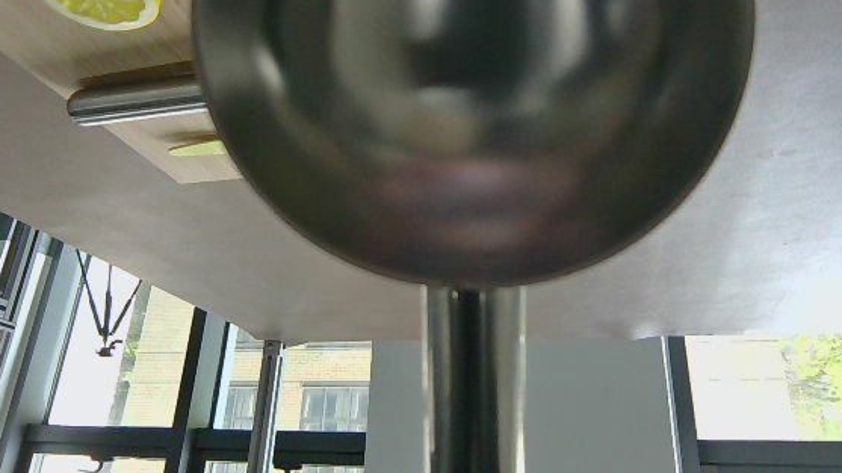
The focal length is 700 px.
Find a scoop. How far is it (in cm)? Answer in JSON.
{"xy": [472, 17], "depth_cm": 8.6}
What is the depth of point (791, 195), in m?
0.599
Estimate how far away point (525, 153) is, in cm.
9.2
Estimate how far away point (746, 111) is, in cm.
48.1
